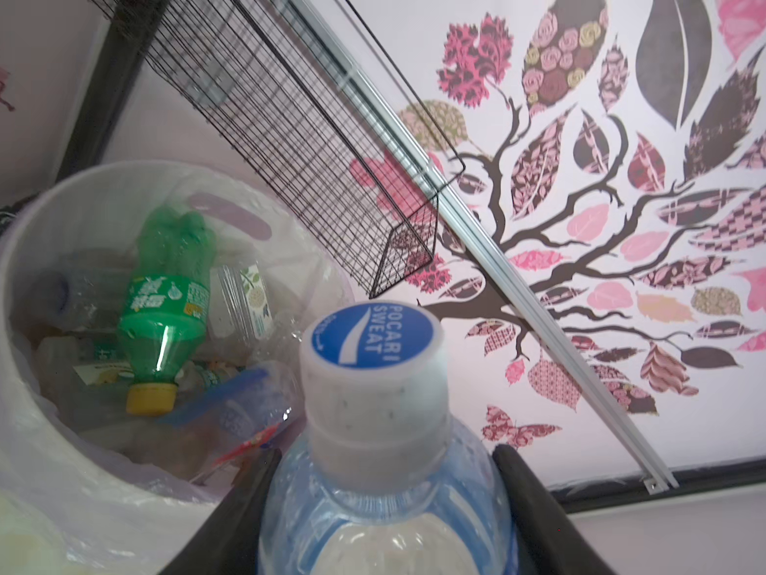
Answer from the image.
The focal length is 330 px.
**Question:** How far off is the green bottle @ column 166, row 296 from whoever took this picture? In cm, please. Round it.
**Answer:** Around 26 cm.

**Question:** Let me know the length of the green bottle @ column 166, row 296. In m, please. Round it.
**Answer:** Around 0.17 m.

